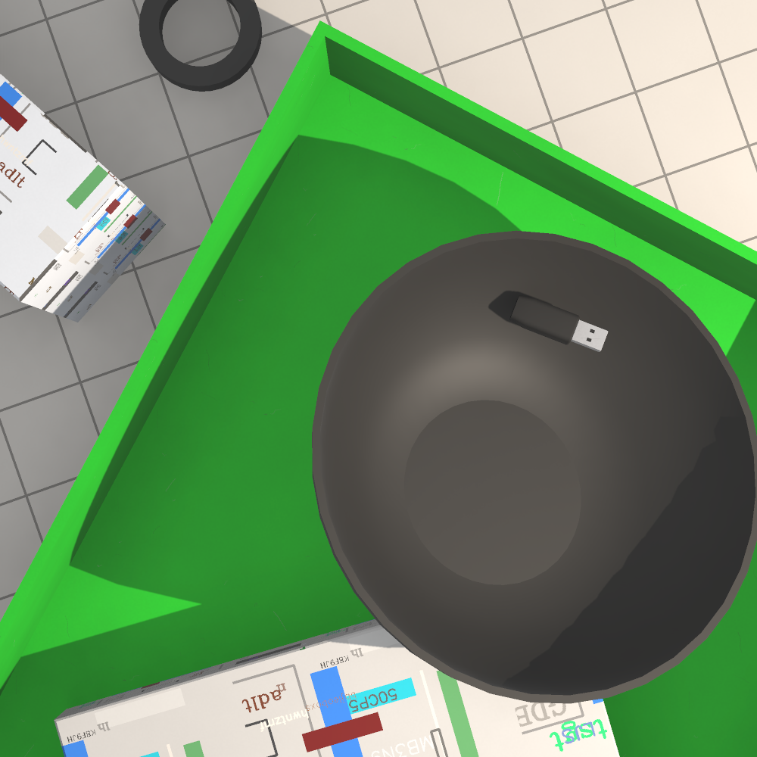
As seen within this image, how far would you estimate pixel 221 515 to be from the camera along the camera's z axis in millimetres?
1193

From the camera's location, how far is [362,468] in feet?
3.677

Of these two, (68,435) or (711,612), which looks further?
(68,435)

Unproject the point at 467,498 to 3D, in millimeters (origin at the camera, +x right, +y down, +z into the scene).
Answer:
(34, 45, 1138)

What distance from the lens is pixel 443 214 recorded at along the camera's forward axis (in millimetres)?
1195

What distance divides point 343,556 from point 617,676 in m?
0.114

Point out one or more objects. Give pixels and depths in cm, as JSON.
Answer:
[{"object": "plug", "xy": [556, 323], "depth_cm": 113.0}]

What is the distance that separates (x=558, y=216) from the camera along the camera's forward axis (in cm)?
119.5

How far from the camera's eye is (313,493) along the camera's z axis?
1194 mm

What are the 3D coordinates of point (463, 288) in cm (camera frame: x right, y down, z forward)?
(3.2, -3.4, 112.9)

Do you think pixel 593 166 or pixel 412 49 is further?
pixel 412 49

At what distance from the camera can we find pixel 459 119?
3.661 ft

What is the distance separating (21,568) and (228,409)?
4.09 inches

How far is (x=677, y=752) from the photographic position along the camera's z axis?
46.91 inches

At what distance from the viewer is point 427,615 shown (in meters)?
1.111

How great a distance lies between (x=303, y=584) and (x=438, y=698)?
8.1cm

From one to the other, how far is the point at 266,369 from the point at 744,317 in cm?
19.1
